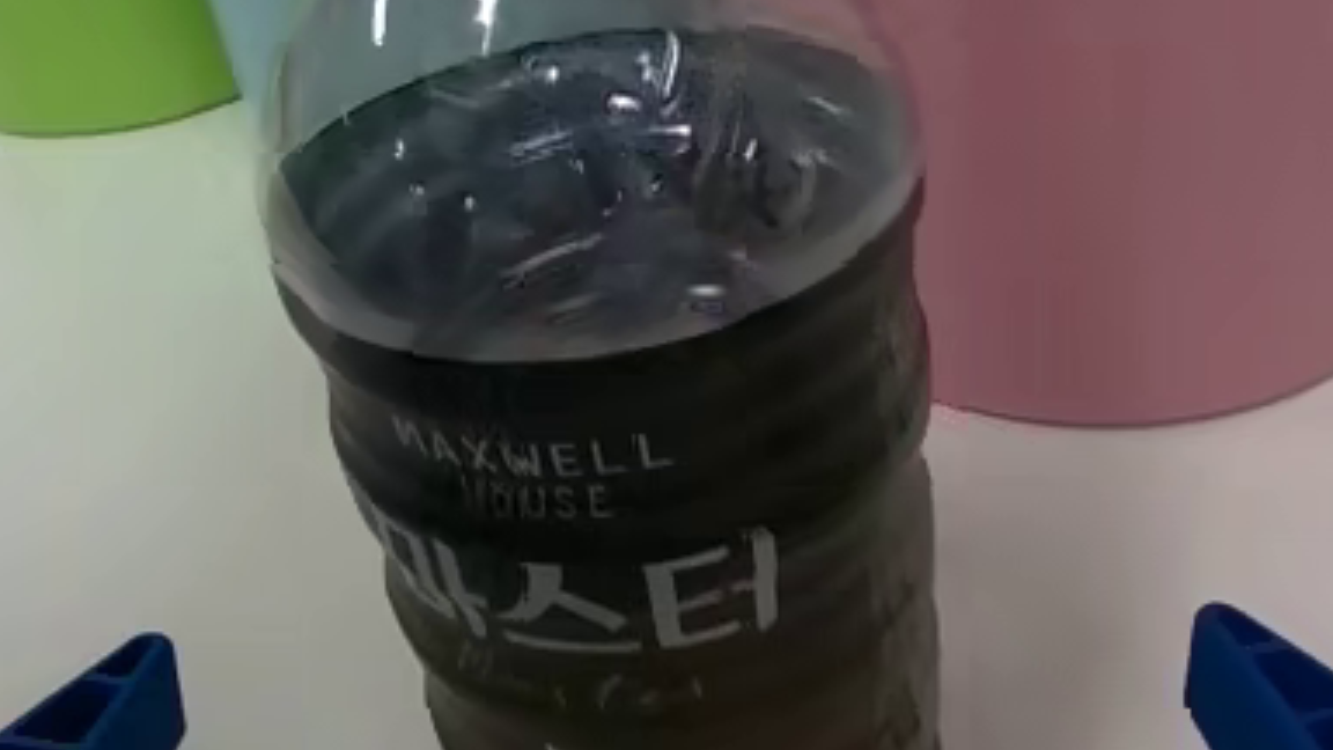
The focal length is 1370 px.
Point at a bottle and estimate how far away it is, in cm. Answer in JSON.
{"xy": [595, 237], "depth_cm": 11.8}
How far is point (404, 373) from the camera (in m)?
0.124
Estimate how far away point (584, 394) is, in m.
0.119
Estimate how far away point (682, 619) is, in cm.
13.5
